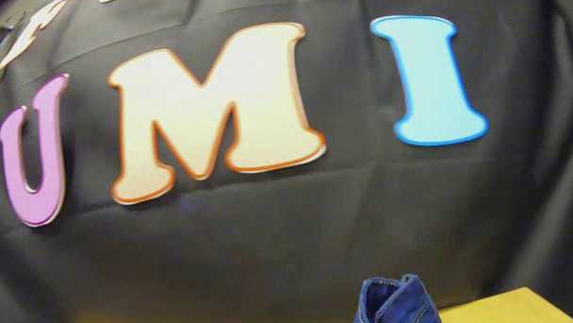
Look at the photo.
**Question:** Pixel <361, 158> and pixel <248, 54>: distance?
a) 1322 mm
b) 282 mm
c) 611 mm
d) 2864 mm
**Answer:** b

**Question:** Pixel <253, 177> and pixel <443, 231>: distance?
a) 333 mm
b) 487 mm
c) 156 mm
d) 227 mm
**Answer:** a

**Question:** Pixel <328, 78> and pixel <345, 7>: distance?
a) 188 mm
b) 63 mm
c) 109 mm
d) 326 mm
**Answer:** a

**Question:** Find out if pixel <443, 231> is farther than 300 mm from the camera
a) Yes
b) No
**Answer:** a

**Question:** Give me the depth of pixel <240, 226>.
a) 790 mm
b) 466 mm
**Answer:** b

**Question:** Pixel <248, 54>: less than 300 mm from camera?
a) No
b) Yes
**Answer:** a

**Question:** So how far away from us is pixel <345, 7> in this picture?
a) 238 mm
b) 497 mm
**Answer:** b

